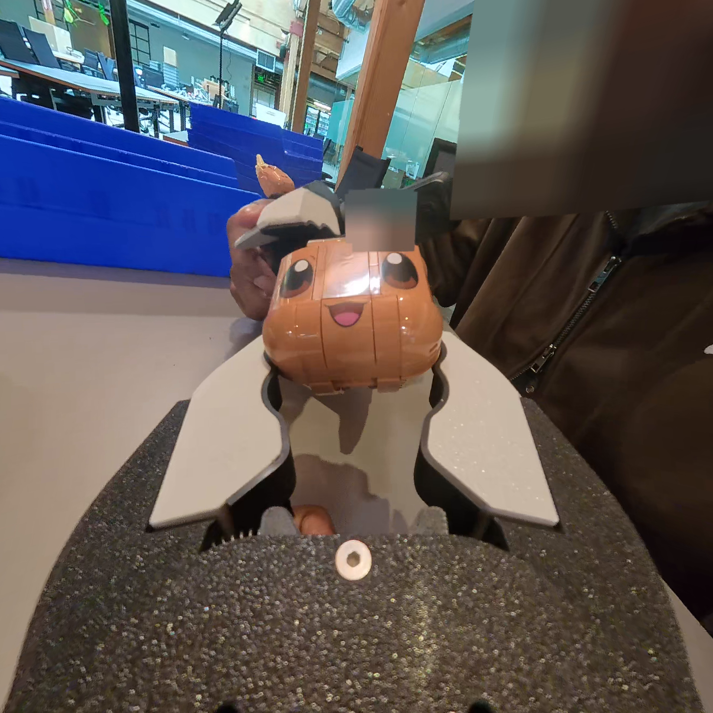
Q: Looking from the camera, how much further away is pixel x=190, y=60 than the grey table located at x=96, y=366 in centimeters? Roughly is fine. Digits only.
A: 470
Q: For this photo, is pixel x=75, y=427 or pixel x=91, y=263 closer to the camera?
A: pixel x=75, y=427
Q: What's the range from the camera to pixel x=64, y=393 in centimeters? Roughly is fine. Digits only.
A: 18
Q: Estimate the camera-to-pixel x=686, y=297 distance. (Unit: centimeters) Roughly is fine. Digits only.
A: 22
